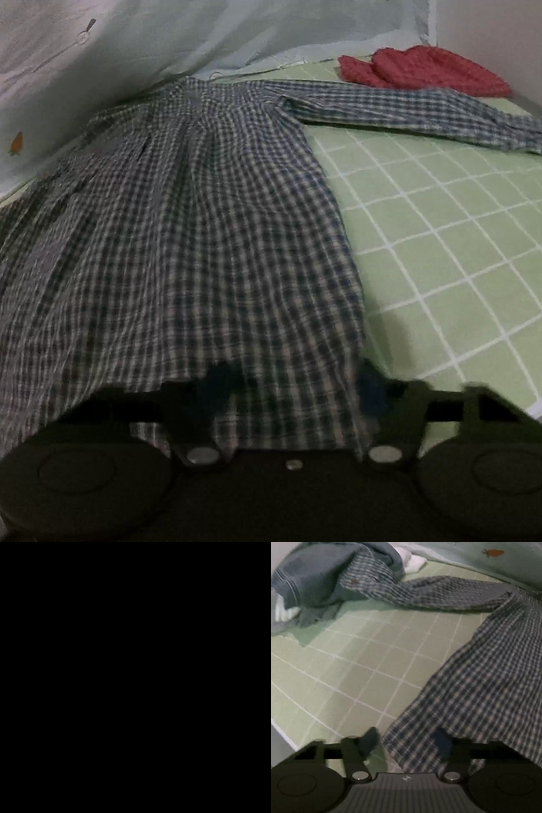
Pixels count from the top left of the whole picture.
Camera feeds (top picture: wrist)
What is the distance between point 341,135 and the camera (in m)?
0.306

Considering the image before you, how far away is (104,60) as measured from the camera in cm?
40.1

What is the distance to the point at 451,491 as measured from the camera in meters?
0.037

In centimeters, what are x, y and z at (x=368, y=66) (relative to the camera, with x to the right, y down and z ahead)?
(15.6, -35.5, 43.0)

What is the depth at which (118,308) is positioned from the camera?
0.679 feet

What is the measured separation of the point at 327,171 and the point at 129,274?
0.618ft

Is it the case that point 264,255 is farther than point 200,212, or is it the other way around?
point 200,212

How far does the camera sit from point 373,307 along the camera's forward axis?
0.565ft

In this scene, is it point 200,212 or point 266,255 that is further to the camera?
point 200,212

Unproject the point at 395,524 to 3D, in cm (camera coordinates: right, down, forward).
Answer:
(1.9, 4.0, 3.4)

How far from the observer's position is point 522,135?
250 millimetres

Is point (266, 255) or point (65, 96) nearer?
point (266, 255)

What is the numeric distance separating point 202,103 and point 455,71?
42.0 centimetres

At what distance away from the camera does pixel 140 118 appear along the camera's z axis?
412 mm

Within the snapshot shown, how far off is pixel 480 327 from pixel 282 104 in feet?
0.949

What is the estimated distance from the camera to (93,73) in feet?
1.351

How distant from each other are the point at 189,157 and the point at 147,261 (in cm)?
13.7
